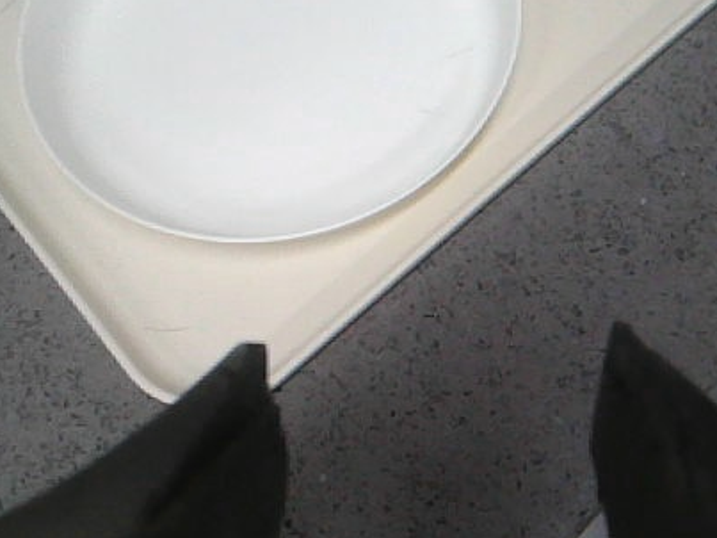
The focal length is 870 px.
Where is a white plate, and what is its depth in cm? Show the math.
Location: (273, 24)
Opposite edges: (22, 32), (518, 32)
Span in pixels = 518 - 22 = 496 px
Actual span ≈ 18.3 cm
Depth = focal length × actual span / span in pixels = 870 × 18.3 / 496 = 32.1 cm
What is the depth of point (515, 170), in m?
0.305
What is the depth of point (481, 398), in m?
0.280
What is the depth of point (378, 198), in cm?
30.1
